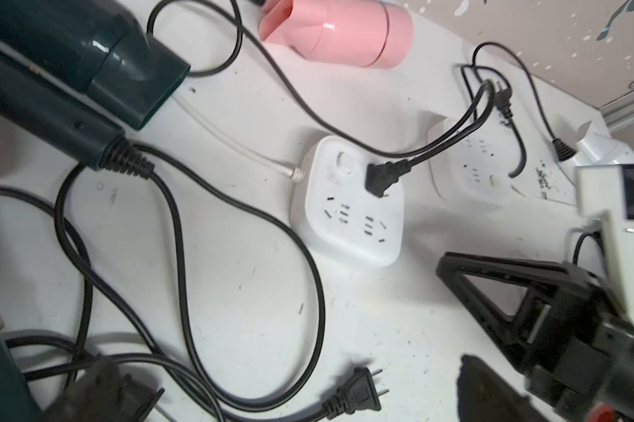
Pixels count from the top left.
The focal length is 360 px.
How distant is the loose plug @ (x=139, y=406) from the gripper fingertips?
Options: 15 centimeters | 54 centimeters | 29 centimeters
=> 15 centimeters
